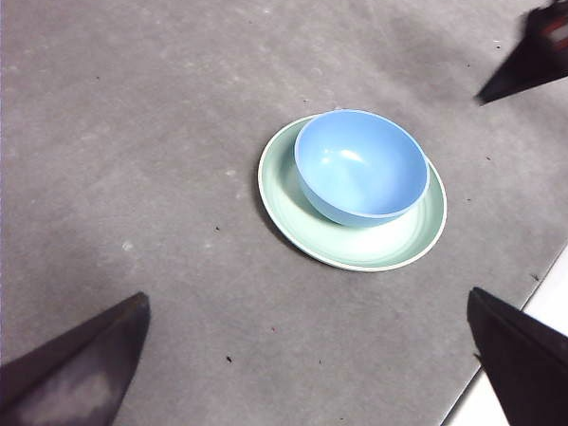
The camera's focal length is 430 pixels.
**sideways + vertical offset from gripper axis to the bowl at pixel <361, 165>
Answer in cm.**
right: 5.6, down: 6.2

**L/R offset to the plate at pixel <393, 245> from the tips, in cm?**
right: 8.3

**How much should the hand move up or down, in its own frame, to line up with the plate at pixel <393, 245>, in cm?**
down: 12.7

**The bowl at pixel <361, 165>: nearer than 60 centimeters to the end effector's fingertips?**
Yes.

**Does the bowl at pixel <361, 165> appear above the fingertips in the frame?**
Yes.

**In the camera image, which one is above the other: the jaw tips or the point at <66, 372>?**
The jaw tips.

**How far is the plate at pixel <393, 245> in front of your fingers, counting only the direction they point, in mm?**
290

